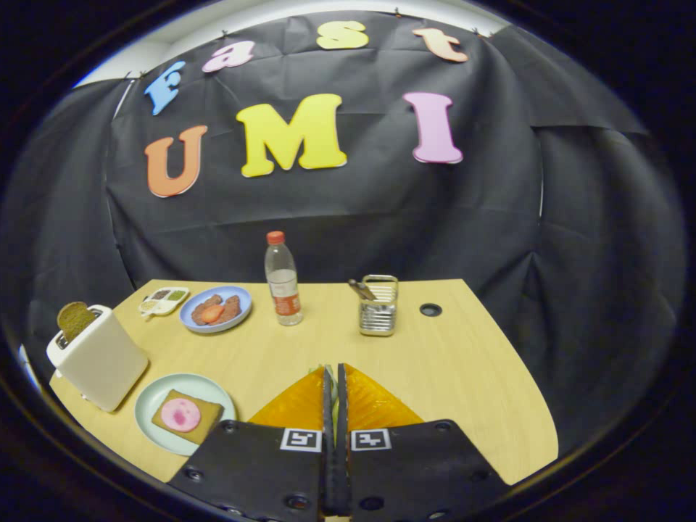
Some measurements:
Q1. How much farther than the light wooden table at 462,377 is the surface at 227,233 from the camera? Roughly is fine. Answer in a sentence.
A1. Relative to the light wooden table at 462,377, the surface at 227,233 is further back by 47 cm.

